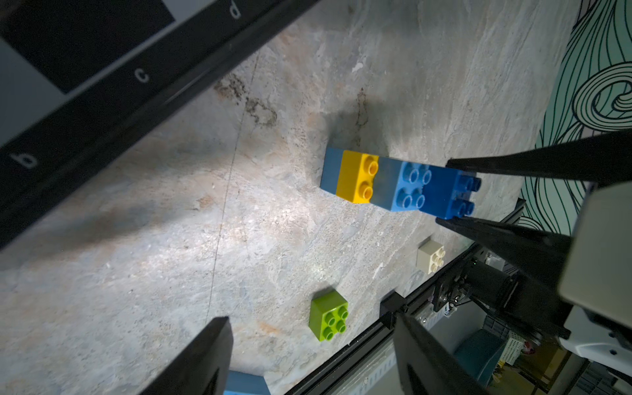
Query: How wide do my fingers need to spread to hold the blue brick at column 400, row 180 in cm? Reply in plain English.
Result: The width across the blue brick at column 400, row 180 works out to 3.6 cm.
